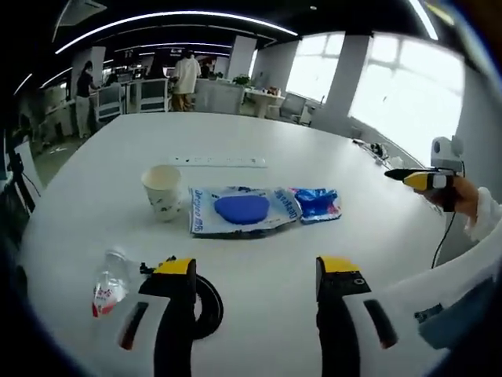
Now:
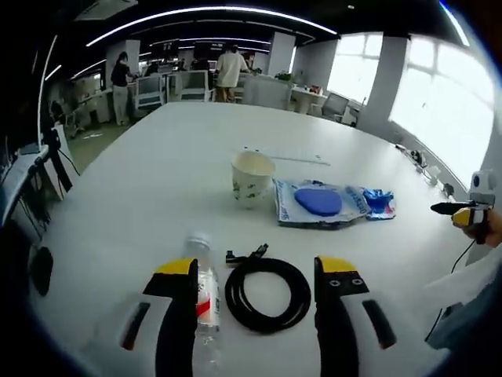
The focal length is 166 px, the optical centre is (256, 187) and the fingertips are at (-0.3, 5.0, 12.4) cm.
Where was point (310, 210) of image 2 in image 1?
[228, 219]
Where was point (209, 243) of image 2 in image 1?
[124, 256]
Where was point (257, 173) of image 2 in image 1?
[160, 187]
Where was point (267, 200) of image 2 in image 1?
[183, 212]
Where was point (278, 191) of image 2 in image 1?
[193, 202]
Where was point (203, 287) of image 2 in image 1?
[112, 293]
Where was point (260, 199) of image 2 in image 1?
[174, 212]
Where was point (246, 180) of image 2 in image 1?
[155, 194]
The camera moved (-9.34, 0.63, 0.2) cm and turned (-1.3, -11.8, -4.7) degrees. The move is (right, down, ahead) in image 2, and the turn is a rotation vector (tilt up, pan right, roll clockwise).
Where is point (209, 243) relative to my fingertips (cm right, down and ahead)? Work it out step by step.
In image 1: (124, 256)
Lens distortion: too large to triangulate
Estimated depth ~ 22.5 cm
Right of the camera ~ -6.8 cm
Down from the camera ~ 8.2 cm
Offset = (right, down, depth) - fingertips = (-6.8, 8.2, 22.5) - (-0.3, 5.0, 12.4) = (-6.5, 3.2, 10.1) cm
Would closing now pinch that exact spot? no
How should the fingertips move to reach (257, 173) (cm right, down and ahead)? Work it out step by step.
In image 1: (160, 187)
Lens distortion: too large to triangulate
Estimated depth ~ 28.2 cm
Right of the camera = (x - centre x) * depth / focal length = (257 - 256) * 28.2 / 166 = 0.2 cm
Down from the camera = (y - centre y) * depth / focal length = (173 - 187) * 28.2 / 166 = -2.4 cm
Offset = (right, down, depth) - fingertips = (0.2, -2.4, 28.2) - (-0.3, 5.0, 12.4) = (0.5, -7.4, 15.8) cm
Would closing now pinch that exact spot? no
